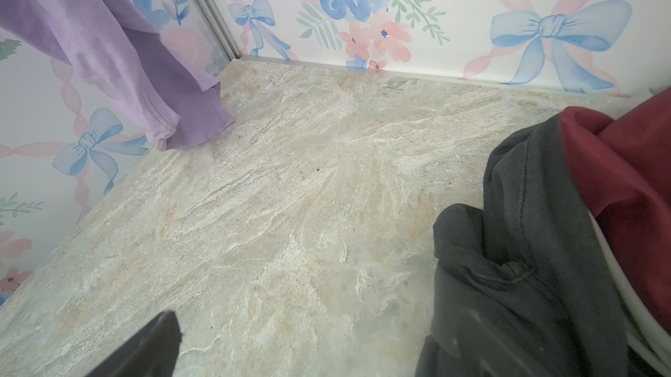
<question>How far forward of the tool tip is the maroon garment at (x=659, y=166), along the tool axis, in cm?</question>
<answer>10.6 cm</answer>
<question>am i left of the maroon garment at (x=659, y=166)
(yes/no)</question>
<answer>yes</answer>
